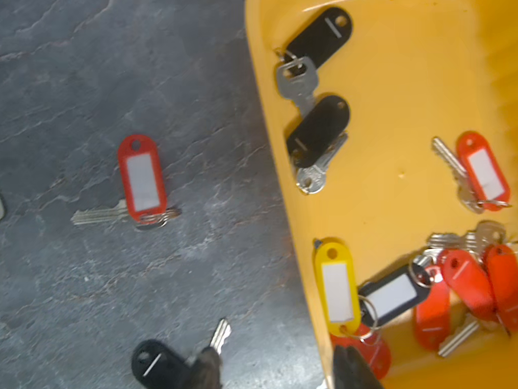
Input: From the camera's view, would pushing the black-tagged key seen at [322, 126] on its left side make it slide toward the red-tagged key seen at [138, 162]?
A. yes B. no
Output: B
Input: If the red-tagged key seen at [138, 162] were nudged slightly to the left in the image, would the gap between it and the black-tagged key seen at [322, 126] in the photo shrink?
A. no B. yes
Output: A
